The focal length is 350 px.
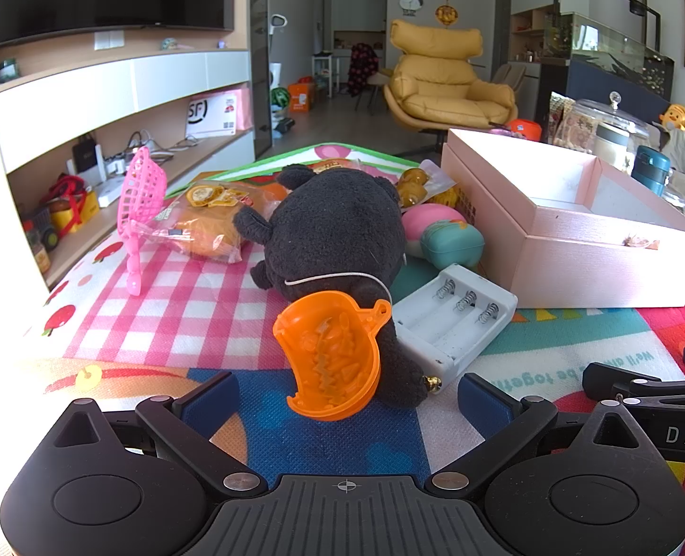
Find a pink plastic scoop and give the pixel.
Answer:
[138,208]

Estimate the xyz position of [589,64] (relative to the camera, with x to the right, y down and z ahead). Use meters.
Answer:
(1.595, -1.418, 1.559)

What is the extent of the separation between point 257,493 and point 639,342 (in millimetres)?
240

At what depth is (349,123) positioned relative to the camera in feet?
10.391

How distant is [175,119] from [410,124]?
1.284 m

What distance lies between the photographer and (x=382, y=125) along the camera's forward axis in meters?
3.110

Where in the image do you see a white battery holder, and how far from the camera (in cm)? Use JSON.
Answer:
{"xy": [453, 319], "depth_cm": 17.4}

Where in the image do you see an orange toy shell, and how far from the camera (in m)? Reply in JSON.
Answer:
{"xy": [329, 360], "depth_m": 0.133}

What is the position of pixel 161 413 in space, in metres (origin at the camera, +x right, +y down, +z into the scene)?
(-0.048, 0.036, 0.080)

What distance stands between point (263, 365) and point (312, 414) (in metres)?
0.057

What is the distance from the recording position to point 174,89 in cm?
115.5

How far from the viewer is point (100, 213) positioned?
3.178 ft

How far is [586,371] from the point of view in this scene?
14.2 cm

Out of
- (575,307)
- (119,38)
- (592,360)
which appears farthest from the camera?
(119,38)

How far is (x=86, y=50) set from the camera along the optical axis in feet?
2.525

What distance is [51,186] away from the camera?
81.7 centimetres

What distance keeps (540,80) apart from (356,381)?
109.21 inches

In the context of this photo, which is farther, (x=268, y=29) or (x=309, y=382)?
(x=268, y=29)

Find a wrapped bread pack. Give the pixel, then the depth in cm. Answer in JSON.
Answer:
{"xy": [206, 222], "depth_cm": 21.5}

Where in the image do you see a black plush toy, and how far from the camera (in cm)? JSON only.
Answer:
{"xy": [334, 237], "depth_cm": 15.7}

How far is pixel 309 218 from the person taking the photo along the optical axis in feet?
0.527

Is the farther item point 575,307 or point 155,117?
point 155,117
